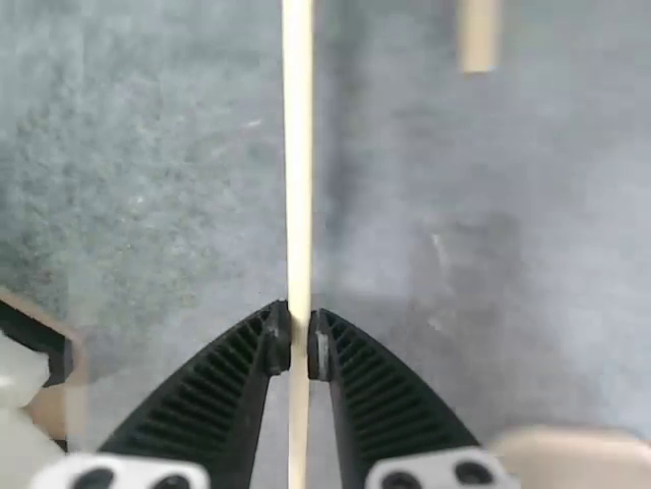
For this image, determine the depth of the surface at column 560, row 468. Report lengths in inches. 7.0 inches.
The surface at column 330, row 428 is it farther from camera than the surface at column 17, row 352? Yes.
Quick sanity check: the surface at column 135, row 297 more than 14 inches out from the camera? No.
